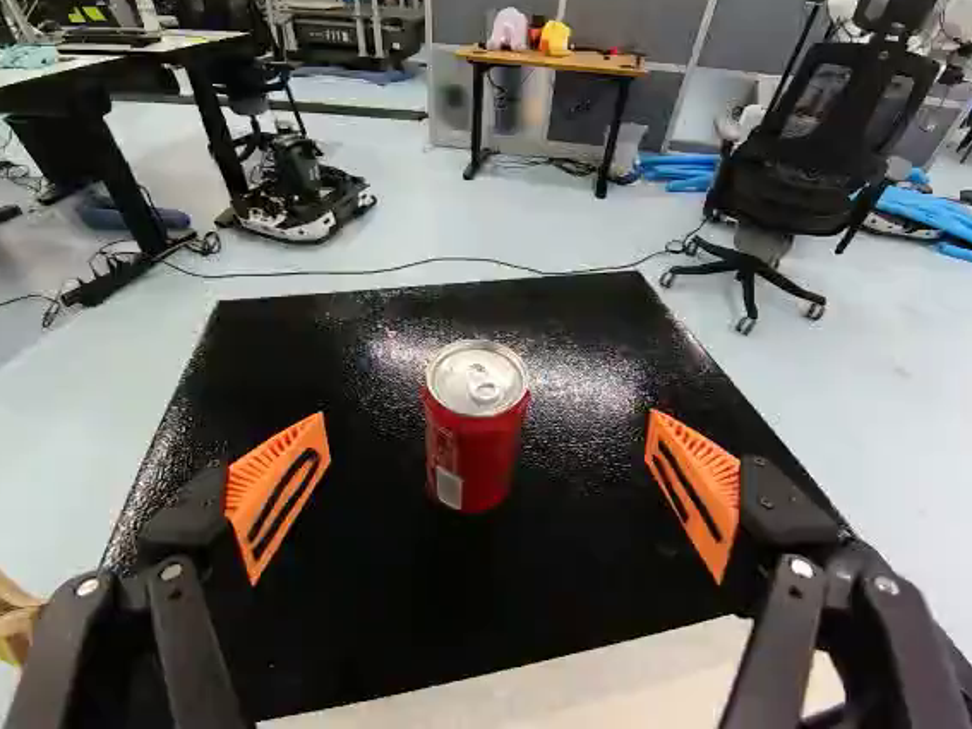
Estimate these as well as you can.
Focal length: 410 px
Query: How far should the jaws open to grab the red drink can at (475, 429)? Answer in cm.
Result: Somewhere near 5.3 centimeters.
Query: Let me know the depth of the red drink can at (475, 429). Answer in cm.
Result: Depth: 20.7 centimeters.
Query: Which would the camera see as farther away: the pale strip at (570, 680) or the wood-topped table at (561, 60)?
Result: The wood-topped table lies farther out.
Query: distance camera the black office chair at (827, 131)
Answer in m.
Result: Its depth is about 1.308 meters.
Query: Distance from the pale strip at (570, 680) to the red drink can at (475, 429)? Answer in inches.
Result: Roughly 5.3 inches in a straight line.
